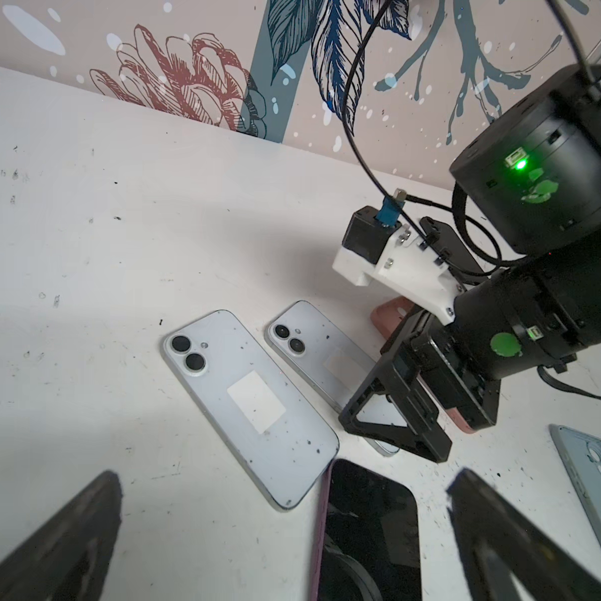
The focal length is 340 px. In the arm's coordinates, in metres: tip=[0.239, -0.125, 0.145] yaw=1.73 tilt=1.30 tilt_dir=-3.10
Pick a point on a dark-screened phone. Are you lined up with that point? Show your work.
Dark-screened phone: pixel (368, 531)
Spot straight below the gripper: (187, 581)
Error right in the image ≈ 0.112 m
Error up in the image ≈ 0.027 m
Image right, in the arm's axes = (cos(yaw), sin(yaw)) = (cos(1.73), sin(1.73)) = (-0.159, 0.987)
Image up, in the arm's axes = (-sin(yaw), cos(yaw)) = (-0.987, -0.159)
Move = error right × image right + error up × image up = 0.112 × (-0.159, 0.987) + 0.027 × (-0.987, -0.159) = (-0.044, 0.106) m
Target = tip + move = (0.239, -0.125) + (-0.044, 0.106) = (0.195, -0.019) m
Distance to move = √((-0.044)² + 0.106²) = 0.115 m
Lined up (within 0.02 m)? 0.115 ≥ 0.02, so no
